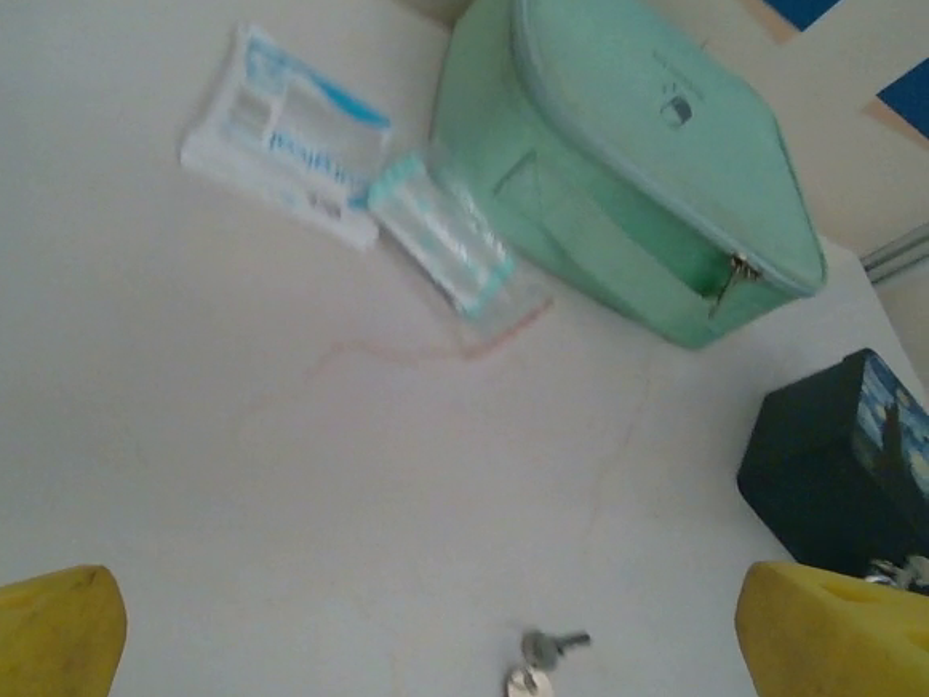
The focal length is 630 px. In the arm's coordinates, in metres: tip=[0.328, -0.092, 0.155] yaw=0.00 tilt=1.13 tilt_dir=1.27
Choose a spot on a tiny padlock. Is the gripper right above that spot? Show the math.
Tiny padlock: pixel (904, 571)
Where the gripper would land: (187, 691)
Gap right in the image ≈ 0.377 m
Gap up in the image ≈ 0.077 m
Image right, in the arm's axes = (cos(yaw), sin(yaw)) = (cos(0.00), sin(0.00)) = (1.000, 0.000)
Image up, in the arm's axes = (-sin(yaw), cos(yaw)) = (0.000, 1.000)
Move = gap right × image right + gap up × image up = 0.377 × (1.000, 0.000) + 0.077 × (0.000, 1.000) = (0.377, 0.077) m
Target = tip + move = (0.328, -0.092) + (0.377, 0.077) = (0.705, -0.015) m
Distance to move = √(0.377² + 0.077²) = 0.385 m
Lined up (within 0.02 m)? 0.385 ≥ 0.02, so no
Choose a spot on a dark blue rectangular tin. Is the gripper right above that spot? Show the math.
Dark blue rectangular tin: pixel (825, 461)
Where the gripper would land: (187, 691)
Gap right in the image ≈ 0.318 m
Gap up in the image ≈ 0.130 m
Image right, in the arm's axes = (cos(yaw), sin(yaw)) = (cos(0.00), sin(0.00)) = (1.000, 0.000)
Image up, in the arm's axes = (-sin(yaw), cos(yaw)) = (0.000, 1.000)
Move = gap right × image right + gap up × image up = 0.318 × (1.000, 0.000) + 0.130 × (0.000, 1.000) = (0.318, 0.130) m
Target = tip + move = (0.328, -0.092) + (0.318, 0.130) = (0.646, 0.038) m
Distance to move = √(0.318² + 0.130²) = 0.344 m
Lined up (within 0.02 m)? 0.344 ≥ 0.02, so no
